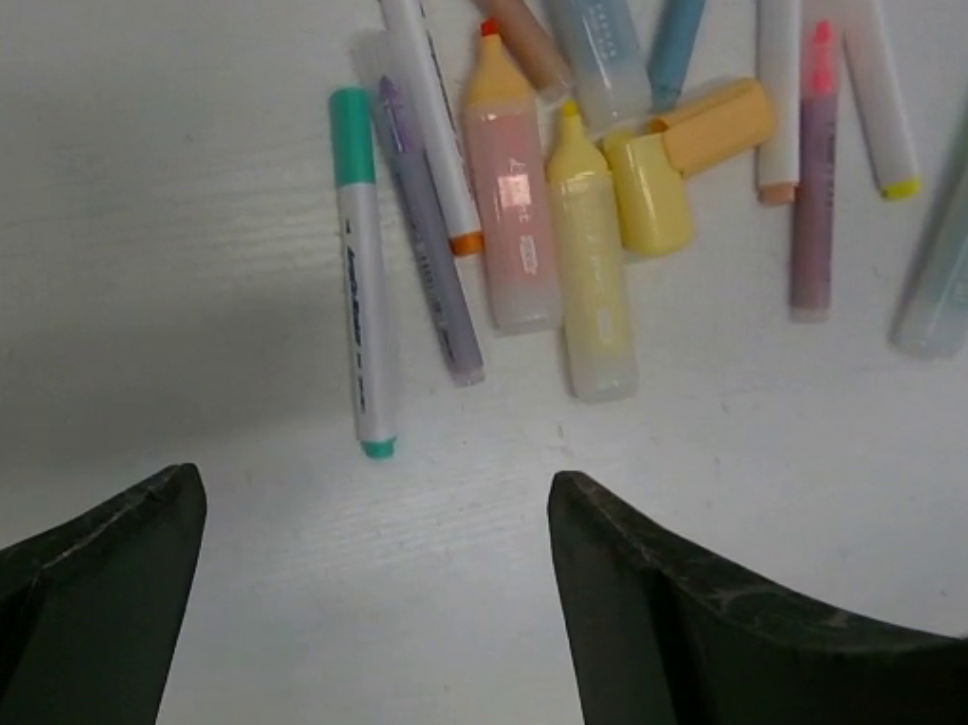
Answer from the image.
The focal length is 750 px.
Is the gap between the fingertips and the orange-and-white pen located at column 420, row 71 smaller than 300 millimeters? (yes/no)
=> Yes
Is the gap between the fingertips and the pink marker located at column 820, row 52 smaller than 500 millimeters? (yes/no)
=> Yes
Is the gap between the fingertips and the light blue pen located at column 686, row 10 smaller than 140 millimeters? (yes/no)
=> No
